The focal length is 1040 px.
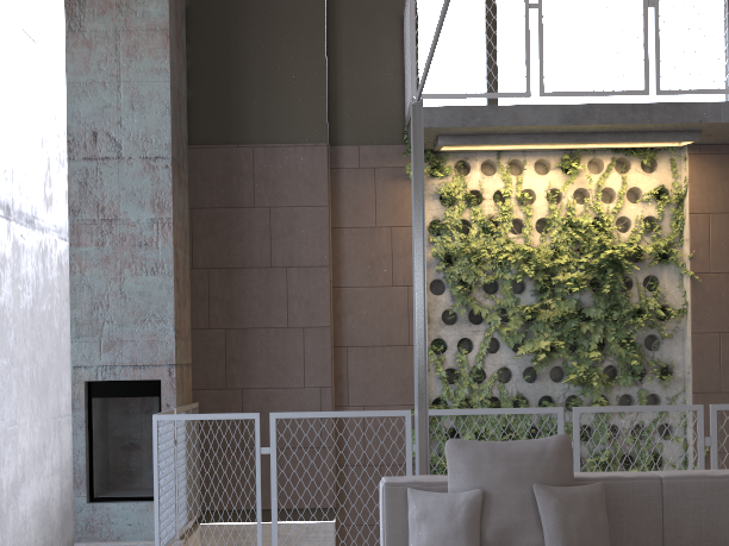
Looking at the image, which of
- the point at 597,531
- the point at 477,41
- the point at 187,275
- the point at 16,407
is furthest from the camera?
the point at 477,41

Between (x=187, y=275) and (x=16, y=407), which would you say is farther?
(x=187, y=275)

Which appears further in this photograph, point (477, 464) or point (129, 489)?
point (129, 489)

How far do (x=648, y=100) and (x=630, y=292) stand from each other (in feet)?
5.43

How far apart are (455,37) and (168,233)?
3.10 metres

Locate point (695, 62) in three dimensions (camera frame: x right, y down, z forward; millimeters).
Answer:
(2836, -1797, 9171)

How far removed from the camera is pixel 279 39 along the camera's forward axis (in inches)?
349

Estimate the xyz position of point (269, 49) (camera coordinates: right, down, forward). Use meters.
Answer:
(-0.79, -1.85, 8.85)

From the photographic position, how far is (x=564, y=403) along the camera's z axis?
350 inches

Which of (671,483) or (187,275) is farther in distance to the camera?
(187,275)

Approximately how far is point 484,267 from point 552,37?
6.77 feet

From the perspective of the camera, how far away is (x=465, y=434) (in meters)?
8.82

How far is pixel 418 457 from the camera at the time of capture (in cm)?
550

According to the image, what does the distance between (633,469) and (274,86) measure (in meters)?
4.38

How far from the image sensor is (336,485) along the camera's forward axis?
28.4 feet

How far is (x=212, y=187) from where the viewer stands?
344 inches

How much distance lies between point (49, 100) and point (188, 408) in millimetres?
6119

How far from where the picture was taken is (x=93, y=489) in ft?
25.6

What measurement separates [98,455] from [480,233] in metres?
3.65

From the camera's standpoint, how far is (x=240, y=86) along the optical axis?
28.9ft

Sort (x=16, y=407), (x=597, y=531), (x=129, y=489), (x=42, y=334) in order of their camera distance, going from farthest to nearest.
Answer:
(x=129, y=489)
(x=597, y=531)
(x=42, y=334)
(x=16, y=407)

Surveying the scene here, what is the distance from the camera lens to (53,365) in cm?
206

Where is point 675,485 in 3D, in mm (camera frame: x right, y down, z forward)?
(1383, 947, 4587)
